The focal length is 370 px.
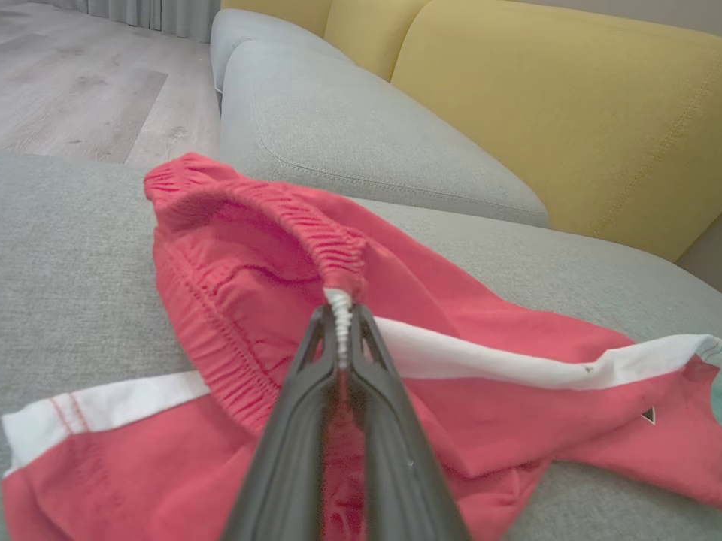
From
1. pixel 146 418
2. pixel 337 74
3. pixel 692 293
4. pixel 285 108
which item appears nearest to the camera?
pixel 146 418

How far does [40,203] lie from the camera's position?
0.20 metres

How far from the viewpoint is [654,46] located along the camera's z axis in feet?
2.09

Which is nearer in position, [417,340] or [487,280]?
[417,340]

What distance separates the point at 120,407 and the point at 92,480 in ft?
0.07

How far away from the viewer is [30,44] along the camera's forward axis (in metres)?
1.62

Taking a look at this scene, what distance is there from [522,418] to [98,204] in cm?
25.1

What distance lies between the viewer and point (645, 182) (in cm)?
64.0

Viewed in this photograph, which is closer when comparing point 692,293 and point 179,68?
point 692,293

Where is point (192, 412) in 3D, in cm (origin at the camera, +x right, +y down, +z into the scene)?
(-5.4, 4.6, 11.3)

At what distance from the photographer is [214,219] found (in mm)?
130

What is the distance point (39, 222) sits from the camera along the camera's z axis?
0.18 m

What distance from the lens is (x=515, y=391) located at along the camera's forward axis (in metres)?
0.15

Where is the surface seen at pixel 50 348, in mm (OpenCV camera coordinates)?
(-115, 29, 127)

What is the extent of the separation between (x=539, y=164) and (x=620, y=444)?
0.74 metres

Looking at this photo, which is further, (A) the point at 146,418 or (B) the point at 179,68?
(B) the point at 179,68

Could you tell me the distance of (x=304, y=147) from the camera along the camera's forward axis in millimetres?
517

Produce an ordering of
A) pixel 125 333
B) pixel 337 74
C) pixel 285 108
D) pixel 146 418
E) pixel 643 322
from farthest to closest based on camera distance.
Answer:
pixel 337 74
pixel 285 108
pixel 643 322
pixel 125 333
pixel 146 418

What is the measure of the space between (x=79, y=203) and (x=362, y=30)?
190.2cm

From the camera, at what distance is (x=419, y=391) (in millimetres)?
133

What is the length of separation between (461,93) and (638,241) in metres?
0.63

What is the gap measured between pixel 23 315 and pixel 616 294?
0.41 metres

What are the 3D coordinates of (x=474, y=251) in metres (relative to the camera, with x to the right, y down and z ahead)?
(0.094, -0.015, 0.310)
